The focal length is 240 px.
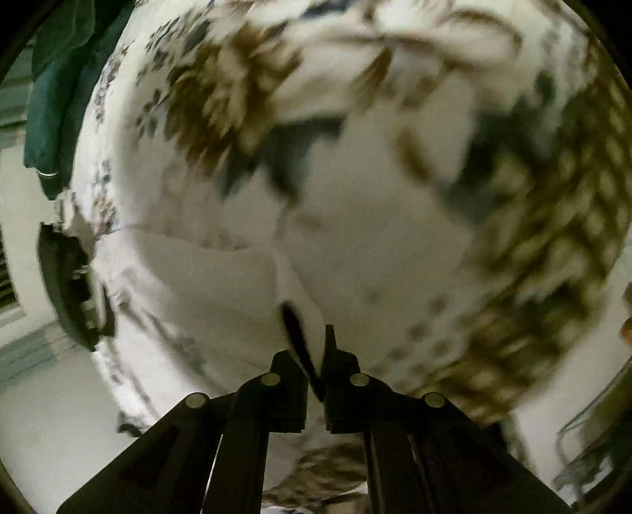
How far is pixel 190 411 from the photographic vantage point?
2.28 inches
